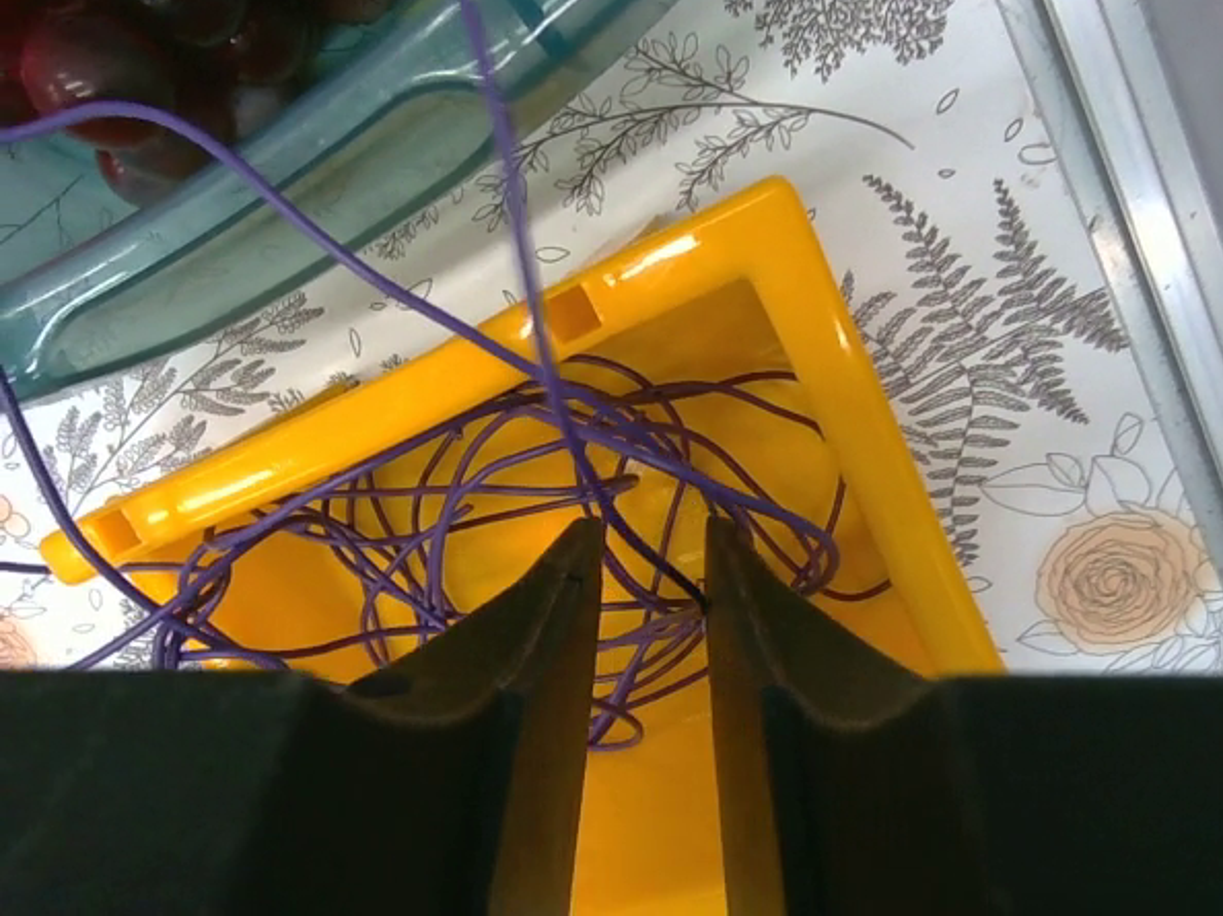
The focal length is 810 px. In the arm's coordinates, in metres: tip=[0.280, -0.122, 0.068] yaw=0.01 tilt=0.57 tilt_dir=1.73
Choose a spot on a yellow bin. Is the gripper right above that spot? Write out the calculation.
Yellow bin: pixel (775, 297)
Going straight down, the gripper lands at: (674, 451)
Offset right in the picture ≈ 0.020 m
Offset up in the picture ≈ 0.048 m
Picture right, in the arm's axes = (cos(yaw), sin(yaw)) = (cos(0.01), sin(0.01)) = (1.000, 0.010)
Picture up, in the arm's axes = (-sin(yaw), cos(yaw)) = (-0.010, 1.000)
Move = offset right * picture right + offset up * picture up = 0.020 * (1.000, 0.010) + 0.048 * (-0.010, 1.000) = (0.020, 0.048) m
New position = tip + move = (0.280, -0.122) + (0.020, 0.048) = (0.300, -0.074) m
Distance to move = sqrt(0.020^2 + 0.048^2) = 0.052 m
Lined up (within 0.02 m)? 0.052 >= 0.02, so no
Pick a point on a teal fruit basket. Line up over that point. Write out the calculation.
Teal fruit basket: pixel (112, 287)
Going straight down, the gripper lands at: (674, 451)
Offset right in the picture ≈ -0.075 m
Offset up in the picture ≈ 0.049 m
Picture right, in the arm's axes = (cos(yaw), sin(yaw)) = (cos(0.01), sin(0.01)) = (1.000, 0.010)
Picture up, in the arm's axes = (-sin(yaw), cos(yaw)) = (-0.010, 1.000)
Move = offset right * picture right + offset up * picture up = -0.075 * (1.000, 0.010) + 0.049 * (-0.010, 1.000) = (-0.075, 0.048) m
New position = tip + move = (0.280, -0.122) + (-0.075, 0.048) = (0.205, -0.074) m
Distance to move = sqrt((-0.075)^2 + 0.048^2) = 0.089 m
Already lined up (within 0.02 m)? 0.089 >= 0.02, so no
